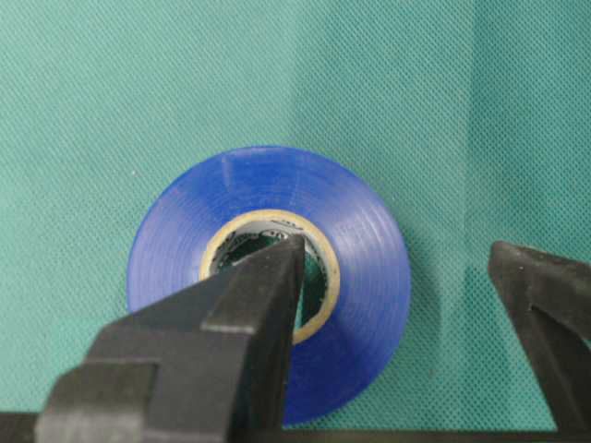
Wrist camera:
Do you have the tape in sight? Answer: yes
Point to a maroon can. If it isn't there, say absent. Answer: absent
